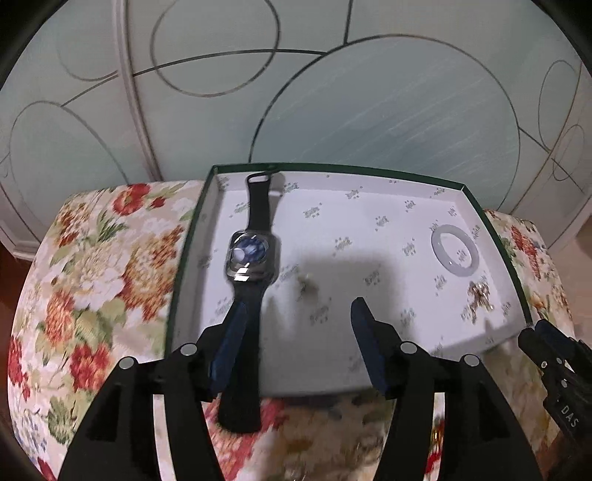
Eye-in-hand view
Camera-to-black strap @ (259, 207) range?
20.9 cm.
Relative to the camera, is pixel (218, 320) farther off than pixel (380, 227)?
No.
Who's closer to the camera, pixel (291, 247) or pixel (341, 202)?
Pixel (291, 247).
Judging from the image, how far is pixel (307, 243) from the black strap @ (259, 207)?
5.7 cm.
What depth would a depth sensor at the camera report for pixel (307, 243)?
20.9 cm.
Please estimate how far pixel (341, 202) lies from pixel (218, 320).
17.5 cm.
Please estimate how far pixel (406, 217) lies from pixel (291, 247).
14.3 cm.
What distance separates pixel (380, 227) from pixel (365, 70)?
18.0 cm.
